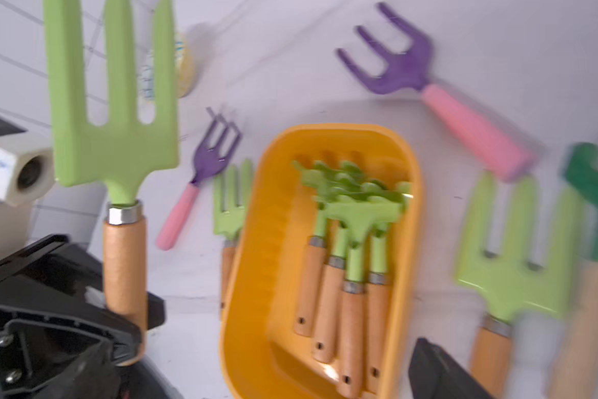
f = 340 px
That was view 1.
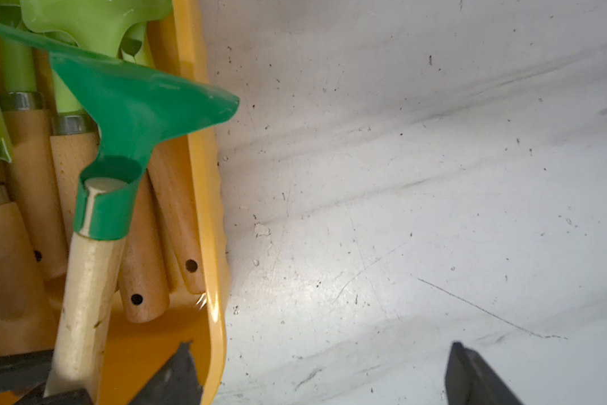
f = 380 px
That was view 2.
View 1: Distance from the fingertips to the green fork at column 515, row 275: 235 mm.
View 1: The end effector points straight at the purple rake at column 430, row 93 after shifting 148 mm to the right and 4 mm up.
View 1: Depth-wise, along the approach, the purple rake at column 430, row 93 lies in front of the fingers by 249 mm.
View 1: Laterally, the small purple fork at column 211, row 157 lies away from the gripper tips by 84 mm to the left.
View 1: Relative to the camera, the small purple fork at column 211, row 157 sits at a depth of 516 mm.
